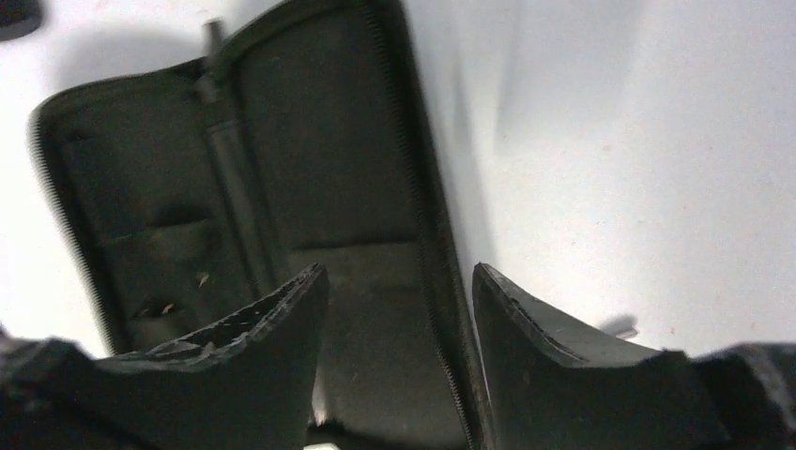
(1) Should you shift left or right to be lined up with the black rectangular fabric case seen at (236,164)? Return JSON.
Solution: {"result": "left"}
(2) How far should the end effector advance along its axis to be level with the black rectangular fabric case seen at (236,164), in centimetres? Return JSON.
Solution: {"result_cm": 6.8}
